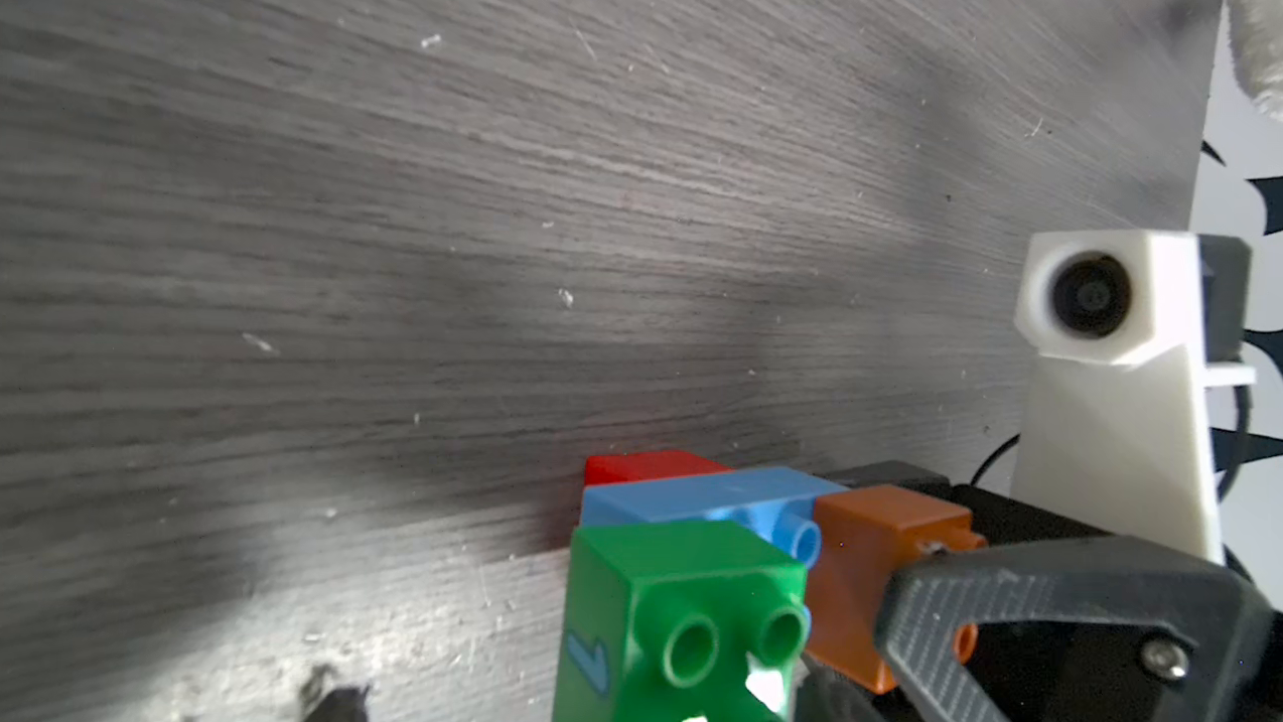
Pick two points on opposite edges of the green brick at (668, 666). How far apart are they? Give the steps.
True size ≈ 3.5 cm
Opposite edges: (559, 654), (790, 681)
Apparent size = √((790 - 559)² + (681 - 654)²) = 233 px
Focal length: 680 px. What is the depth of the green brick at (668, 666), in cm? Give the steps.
Depth = focal length · true size / apparent size = 680 · 3.5 / 233 = 10.2 cm
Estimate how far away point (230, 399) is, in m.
0.10
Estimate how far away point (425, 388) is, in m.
0.12
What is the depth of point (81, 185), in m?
0.09
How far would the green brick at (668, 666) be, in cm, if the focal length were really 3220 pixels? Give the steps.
Depth = focal length · true size / apparent size = 3220 · 3.5 / 233 = 48.4 cm
